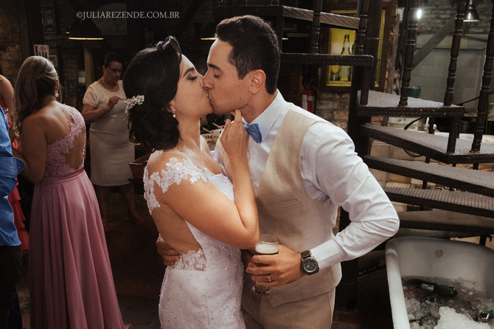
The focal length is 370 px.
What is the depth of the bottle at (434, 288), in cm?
208.4
